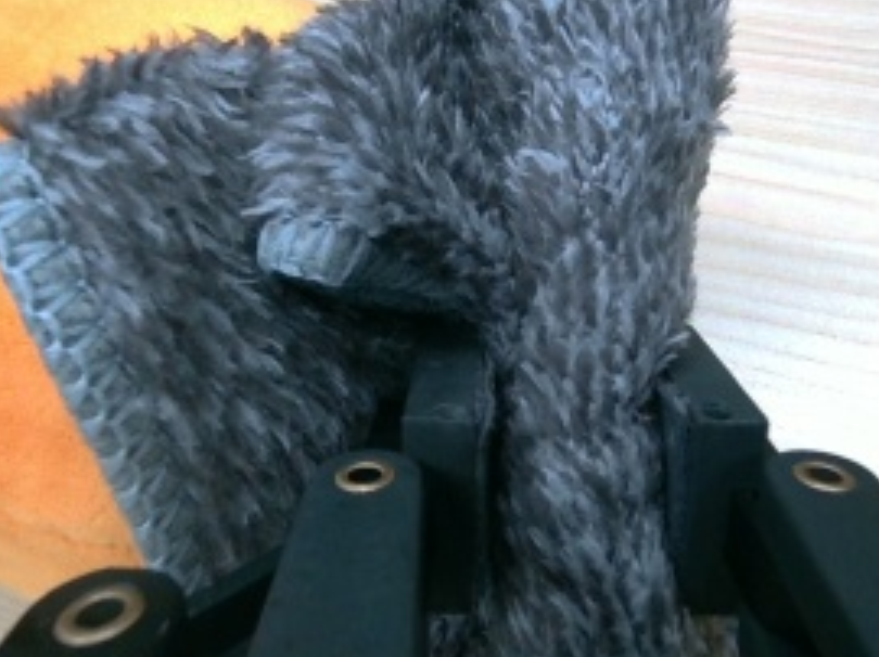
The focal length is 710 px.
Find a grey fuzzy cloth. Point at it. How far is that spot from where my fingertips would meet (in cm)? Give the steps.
Where the fingertips would meet: at (545, 372), depth ≈ 11.2 cm
Grey fuzzy cloth: at (441, 157), depth ≈ 9.0 cm
Ahead = object depth - fingertip depth = 9.0 - 11.2 = -2.2 cm
Right of the fingertips ≈ -1.5 cm
Down from the fingertips ≈ -2.9 cm
Total distance = √(ahead² + right² + down²) = √((-2.2)² + (-1.5)² + (-2.9)²) = 3.9 cm
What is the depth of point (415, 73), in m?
0.091
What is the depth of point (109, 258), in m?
0.081
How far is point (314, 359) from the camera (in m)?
0.094
